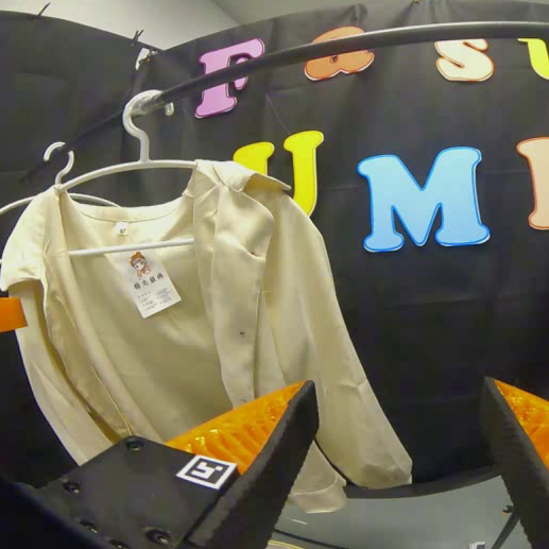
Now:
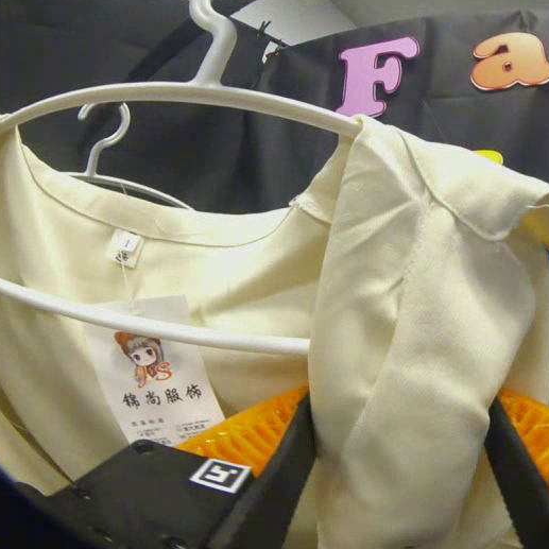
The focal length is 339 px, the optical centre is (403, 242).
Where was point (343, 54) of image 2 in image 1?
[203, 58]
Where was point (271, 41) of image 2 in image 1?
[144, 48]
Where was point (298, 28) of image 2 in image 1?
[168, 33]
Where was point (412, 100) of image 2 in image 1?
[256, 94]
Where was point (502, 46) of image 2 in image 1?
[333, 40]
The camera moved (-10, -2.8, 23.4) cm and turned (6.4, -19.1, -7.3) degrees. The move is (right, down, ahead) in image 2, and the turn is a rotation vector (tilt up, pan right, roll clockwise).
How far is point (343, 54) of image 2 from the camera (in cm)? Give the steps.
Match in image 1: (203, 58)
Lens distortion: too large to triangulate
Depth by eye ≈ 97.9 cm
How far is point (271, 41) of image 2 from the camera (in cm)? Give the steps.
Match in image 1: (144, 48)
Lens distortion: too large to triangulate
Depth by eye ≈ 111.3 cm
